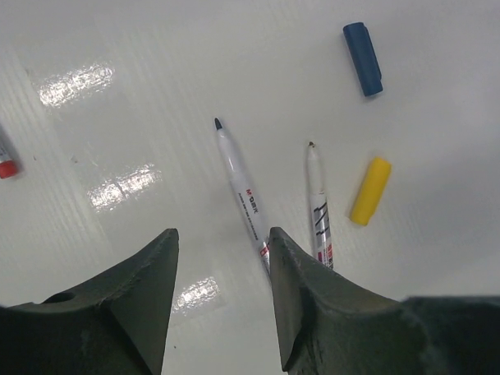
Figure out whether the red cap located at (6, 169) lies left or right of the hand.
Left
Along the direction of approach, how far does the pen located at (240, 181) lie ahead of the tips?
5 cm
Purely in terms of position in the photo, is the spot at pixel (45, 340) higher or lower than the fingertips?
Lower
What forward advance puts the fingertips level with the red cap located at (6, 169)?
5 cm
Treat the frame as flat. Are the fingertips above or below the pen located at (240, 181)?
Below
